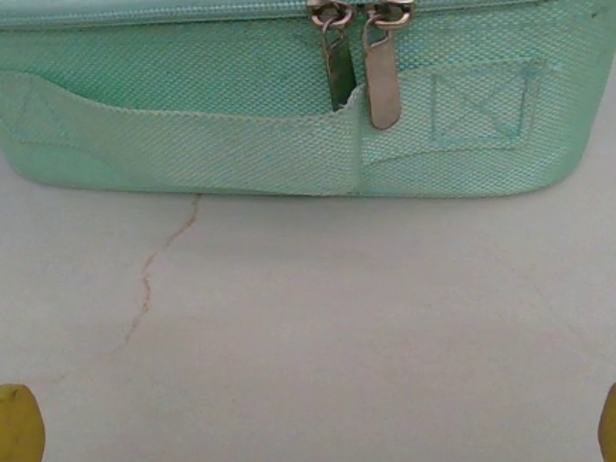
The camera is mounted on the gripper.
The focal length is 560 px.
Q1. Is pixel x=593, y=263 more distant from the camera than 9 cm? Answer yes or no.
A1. Yes

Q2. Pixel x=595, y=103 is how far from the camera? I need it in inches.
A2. 7.1 in

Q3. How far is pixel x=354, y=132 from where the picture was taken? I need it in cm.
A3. 16.7 cm

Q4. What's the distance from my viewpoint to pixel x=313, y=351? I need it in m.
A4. 0.175 m

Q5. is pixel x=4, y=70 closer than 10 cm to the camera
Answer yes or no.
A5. No

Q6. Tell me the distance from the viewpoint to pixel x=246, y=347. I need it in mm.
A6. 179 mm

